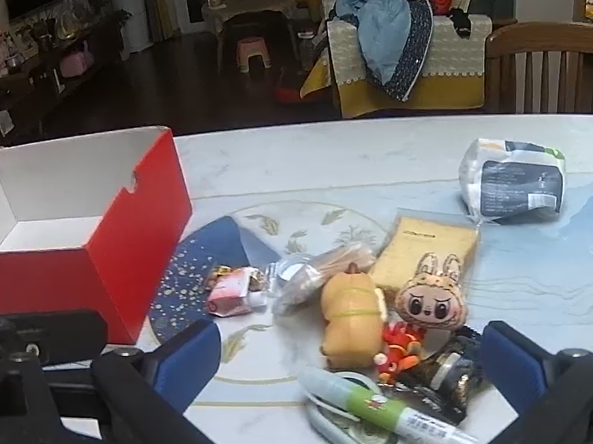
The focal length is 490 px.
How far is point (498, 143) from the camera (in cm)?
48.8
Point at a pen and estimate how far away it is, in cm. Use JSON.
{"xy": [396, 411], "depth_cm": 28.4}
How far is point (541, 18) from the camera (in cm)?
201.0
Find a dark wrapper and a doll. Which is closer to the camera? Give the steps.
Dark wrapper: pixel (455, 371), depth ≈ 30.9 cm
Doll: pixel (432, 300), depth ≈ 34.2 cm
Comparison: 30.9 < 34.2
Answer: dark wrapper
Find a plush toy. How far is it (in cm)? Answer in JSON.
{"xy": [350, 311], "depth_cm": 34.2}
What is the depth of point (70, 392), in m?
0.079
